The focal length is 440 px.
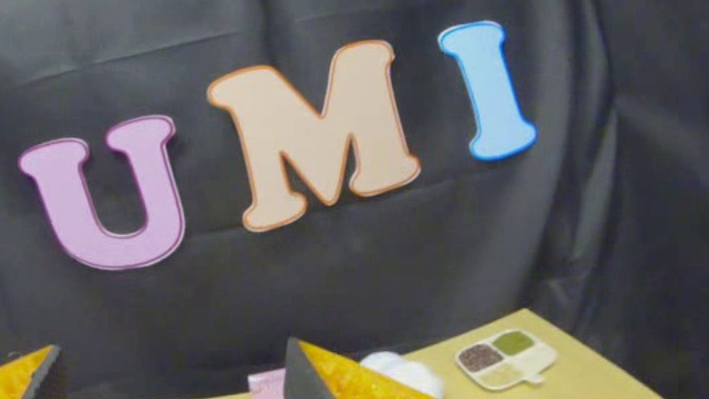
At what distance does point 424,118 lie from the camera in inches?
32.10

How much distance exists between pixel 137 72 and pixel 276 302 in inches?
21.63

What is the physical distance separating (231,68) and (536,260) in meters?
0.776

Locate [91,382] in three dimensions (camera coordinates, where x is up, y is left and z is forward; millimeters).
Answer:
(-459, 508, 722)

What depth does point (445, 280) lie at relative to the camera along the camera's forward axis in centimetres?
87.8

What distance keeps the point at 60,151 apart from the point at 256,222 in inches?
15.55

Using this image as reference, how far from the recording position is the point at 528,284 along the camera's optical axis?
36.35 inches

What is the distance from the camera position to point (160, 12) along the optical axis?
66.0 cm

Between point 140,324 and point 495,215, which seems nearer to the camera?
point 140,324

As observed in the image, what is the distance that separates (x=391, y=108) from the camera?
0.795m

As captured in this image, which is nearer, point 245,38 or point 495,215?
point 245,38

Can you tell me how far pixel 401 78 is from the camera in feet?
2.594

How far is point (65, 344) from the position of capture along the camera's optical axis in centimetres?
69.7

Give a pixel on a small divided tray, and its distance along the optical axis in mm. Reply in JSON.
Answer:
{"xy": [504, 358], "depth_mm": 696}

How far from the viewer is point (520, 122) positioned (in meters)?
0.863

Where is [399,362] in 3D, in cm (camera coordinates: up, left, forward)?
(-26.1, -8.2, 59.6)

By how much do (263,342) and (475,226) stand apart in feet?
1.621
